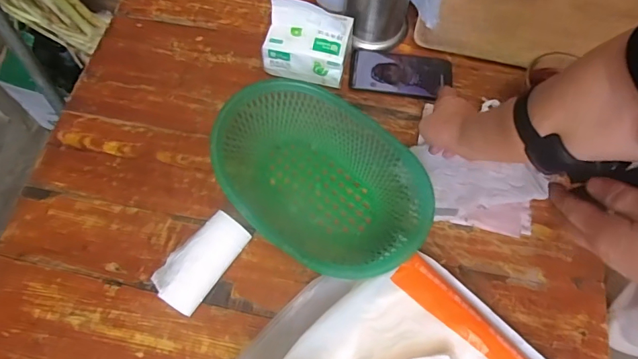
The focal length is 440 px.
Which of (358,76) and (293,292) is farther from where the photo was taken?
(358,76)

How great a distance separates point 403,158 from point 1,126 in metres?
0.94

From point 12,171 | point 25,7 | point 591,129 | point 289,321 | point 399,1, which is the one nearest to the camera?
point 591,129

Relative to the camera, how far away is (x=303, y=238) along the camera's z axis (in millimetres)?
578

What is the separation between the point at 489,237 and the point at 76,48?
2.855 feet

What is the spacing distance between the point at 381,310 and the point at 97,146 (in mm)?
459

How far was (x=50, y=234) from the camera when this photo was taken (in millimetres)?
580

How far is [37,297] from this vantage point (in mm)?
549

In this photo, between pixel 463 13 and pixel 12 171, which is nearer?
pixel 463 13

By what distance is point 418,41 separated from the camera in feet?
2.31

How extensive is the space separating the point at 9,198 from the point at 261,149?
782 mm

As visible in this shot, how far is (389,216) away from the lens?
60.1 centimetres

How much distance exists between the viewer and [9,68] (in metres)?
0.88

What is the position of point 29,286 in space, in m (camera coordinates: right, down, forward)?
(-0.365, 0.134, 0.555)

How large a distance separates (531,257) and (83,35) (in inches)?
36.23

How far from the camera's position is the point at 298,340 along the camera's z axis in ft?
1.63

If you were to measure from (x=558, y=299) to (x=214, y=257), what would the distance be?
0.44 metres

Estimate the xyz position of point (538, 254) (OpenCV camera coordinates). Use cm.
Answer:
(29.1, 9.9, 58.2)

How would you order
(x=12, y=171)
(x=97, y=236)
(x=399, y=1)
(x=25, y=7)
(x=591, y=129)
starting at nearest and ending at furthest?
(x=591, y=129)
(x=97, y=236)
(x=399, y=1)
(x=25, y=7)
(x=12, y=171)

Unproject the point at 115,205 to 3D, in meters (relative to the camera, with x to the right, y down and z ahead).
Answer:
(-0.277, 0.035, 0.597)

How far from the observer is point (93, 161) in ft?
2.05

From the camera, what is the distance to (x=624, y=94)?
10.76 inches

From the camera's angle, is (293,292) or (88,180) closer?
(293,292)
